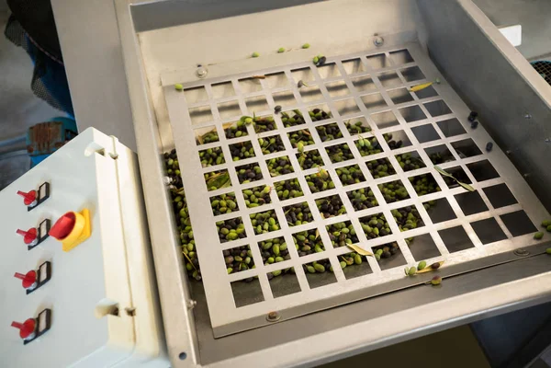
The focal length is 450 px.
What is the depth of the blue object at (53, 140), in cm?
182.4
